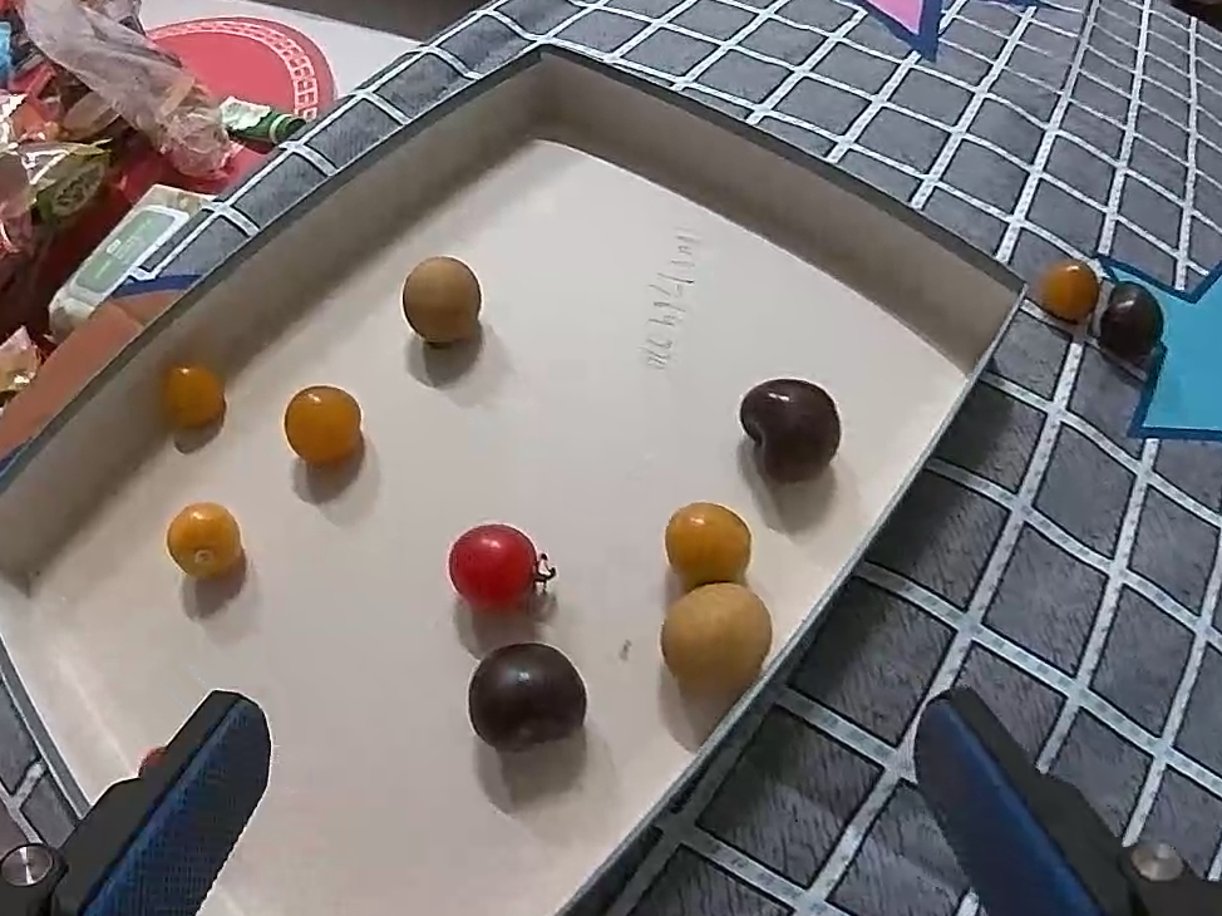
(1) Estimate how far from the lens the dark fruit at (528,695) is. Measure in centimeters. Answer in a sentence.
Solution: From the viewpoint of this photo, the dark fruit at (528,695) is 17.1 centimeters away.
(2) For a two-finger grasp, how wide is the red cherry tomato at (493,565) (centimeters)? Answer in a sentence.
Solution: The width across the red cherry tomato at (493,565) works out to 2.3 centimeters.
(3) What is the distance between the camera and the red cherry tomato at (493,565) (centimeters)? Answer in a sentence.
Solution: The estimated depth of the red cherry tomato at (493,565) from the camera is 18.9 centimeters.
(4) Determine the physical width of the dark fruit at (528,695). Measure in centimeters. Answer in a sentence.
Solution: The width of the dark fruit at (528,695) is 2.7 centimeters.
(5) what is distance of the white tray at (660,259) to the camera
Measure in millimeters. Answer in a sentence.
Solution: From where the picture was taken, the white tray at (660,259) is about 258 millimeters away.
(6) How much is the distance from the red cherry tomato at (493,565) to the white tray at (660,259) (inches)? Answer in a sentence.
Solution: The 3D distance between the red cherry tomato at (493,565) and the white tray at (660,259) comes to 5.0 inches.
